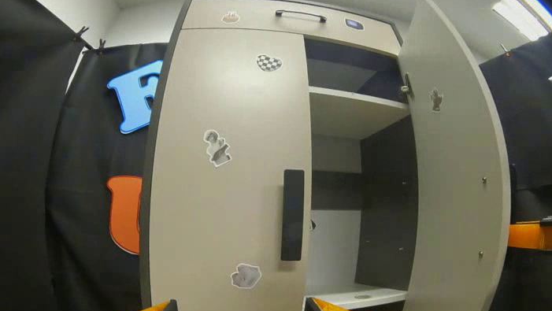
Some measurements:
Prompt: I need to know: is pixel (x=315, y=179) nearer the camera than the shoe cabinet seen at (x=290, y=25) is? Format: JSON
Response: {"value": false}

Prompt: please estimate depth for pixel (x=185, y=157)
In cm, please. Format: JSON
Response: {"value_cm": 36.7}

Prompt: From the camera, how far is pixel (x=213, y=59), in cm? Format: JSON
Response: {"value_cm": 42.1}

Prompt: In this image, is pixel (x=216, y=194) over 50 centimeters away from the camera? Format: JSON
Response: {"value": false}

